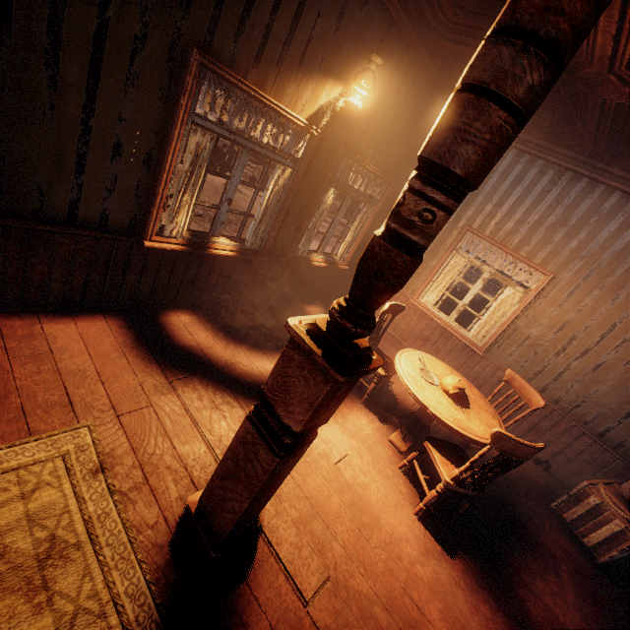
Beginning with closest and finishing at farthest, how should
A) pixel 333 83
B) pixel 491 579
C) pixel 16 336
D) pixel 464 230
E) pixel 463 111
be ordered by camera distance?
1. pixel 463 111
2. pixel 16 336
3. pixel 491 579
4. pixel 333 83
5. pixel 464 230

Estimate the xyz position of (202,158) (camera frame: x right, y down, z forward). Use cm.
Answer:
(-104, -144, 290)

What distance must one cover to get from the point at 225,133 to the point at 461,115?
2536 mm

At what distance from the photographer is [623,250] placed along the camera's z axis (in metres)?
4.35

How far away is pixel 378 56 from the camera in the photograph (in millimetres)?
3502

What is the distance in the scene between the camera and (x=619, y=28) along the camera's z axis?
2.24 m

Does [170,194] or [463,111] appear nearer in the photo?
[463,111]

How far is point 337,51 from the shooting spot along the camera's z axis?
10.3 feet

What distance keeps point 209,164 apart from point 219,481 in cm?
274

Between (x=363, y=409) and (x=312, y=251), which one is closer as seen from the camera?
(x=363, y=409)

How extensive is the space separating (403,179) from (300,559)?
5366 millimetres

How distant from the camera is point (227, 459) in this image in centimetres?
175

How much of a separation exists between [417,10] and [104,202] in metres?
3.73

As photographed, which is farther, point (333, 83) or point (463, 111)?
point (333, 83)

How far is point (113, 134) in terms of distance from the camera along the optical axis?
240 centimetres

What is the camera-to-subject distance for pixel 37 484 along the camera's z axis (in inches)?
71.6

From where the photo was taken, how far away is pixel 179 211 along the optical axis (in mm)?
3078

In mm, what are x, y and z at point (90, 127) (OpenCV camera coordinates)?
(-1629, -1358, 2281)

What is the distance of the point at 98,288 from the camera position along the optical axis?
304 centimetres

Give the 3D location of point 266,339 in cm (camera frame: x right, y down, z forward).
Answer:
(-65, 32, 418)

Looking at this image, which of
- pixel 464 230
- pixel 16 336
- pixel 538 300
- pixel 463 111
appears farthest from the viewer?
pixel 464 230

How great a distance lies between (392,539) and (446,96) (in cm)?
559

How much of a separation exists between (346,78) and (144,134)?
2218 mm
